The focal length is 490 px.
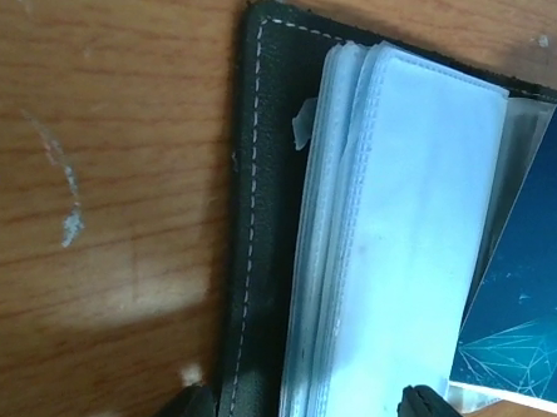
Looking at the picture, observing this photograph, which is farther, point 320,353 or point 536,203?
point 536,203

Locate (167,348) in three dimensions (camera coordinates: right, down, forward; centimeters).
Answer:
(-2.0, 2.6, 9.0)

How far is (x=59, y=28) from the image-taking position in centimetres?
7.1

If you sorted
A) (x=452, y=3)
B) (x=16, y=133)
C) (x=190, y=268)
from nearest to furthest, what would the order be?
(x=16, y=133), (x=190, y=268), (x=452, y=3)

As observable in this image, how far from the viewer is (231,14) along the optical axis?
86 millimetres

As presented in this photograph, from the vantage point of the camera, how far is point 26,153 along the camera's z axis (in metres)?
0.071

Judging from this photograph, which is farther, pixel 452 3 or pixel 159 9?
pixel 452 3

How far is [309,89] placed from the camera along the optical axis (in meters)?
0.094

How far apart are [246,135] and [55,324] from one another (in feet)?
0.144

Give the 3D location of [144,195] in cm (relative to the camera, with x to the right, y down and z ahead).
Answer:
(-2.2, -0.2, 8.2)

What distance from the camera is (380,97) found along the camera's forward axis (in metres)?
0.092

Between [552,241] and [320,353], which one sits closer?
[320,353]

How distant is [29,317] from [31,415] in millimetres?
17

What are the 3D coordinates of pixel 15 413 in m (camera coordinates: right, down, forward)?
(-0.041, 0.032, 0.075)

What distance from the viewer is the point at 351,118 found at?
0.297 feet

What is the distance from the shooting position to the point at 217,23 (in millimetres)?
85

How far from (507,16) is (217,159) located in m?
0.100

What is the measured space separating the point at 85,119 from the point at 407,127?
6.0cm

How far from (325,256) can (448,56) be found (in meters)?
0.066

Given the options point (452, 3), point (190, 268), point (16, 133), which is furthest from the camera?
point (452, 3)

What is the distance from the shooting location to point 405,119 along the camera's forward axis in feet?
0.321

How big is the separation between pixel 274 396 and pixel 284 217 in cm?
3.9

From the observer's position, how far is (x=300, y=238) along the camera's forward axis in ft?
0.307
